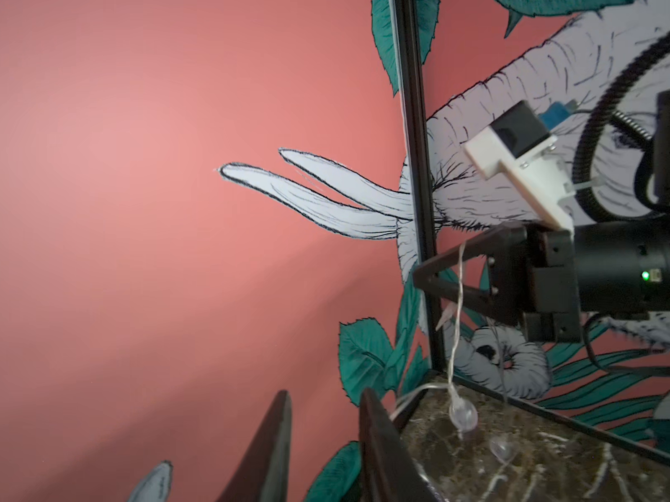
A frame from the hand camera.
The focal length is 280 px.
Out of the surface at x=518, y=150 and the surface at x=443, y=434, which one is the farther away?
the surface at x=443, y=434
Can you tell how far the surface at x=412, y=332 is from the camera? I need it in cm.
roughly 69.0 cm
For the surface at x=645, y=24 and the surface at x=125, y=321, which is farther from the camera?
the surface at x=645, y=24
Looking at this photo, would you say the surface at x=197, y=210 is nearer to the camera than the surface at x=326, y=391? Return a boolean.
true
